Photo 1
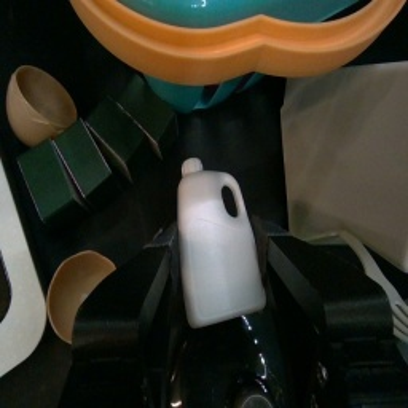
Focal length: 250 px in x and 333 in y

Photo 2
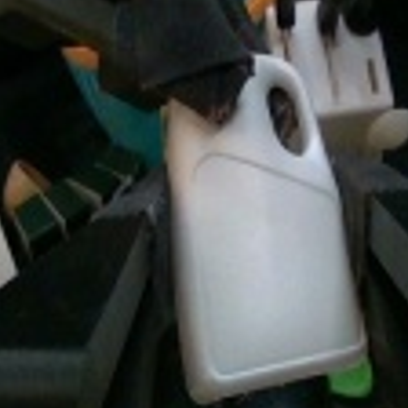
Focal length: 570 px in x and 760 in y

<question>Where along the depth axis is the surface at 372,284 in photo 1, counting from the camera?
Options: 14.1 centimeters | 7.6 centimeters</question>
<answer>7.6 centimeters</answer>
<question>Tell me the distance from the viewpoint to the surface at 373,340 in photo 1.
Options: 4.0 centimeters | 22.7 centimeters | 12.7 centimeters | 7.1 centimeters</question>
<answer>7.1 centimeters</answer>
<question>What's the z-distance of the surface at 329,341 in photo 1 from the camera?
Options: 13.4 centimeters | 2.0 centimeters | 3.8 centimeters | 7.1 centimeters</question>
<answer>7.1 centimeters</answer>
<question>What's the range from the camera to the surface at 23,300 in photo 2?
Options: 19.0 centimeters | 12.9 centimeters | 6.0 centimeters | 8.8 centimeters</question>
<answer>8.8 centimeters</answer>
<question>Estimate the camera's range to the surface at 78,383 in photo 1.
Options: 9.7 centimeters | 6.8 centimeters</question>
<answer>6.8 centimeters</answer>
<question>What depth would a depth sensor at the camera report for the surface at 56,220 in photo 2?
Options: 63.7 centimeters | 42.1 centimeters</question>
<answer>42.1 centimeters</answer>
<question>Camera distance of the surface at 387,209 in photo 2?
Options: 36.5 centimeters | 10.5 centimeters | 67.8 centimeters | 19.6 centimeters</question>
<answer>10.5 centimeters</answer>
